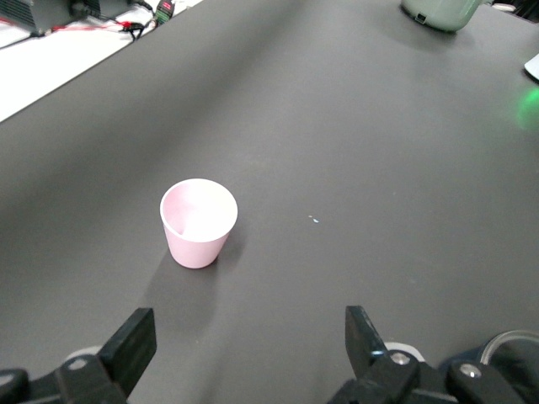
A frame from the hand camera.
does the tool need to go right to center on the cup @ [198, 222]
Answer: No.
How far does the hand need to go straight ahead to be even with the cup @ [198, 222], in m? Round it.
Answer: 0.22m.
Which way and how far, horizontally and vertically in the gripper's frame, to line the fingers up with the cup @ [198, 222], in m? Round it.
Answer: 0.08m left; 0.02m up.
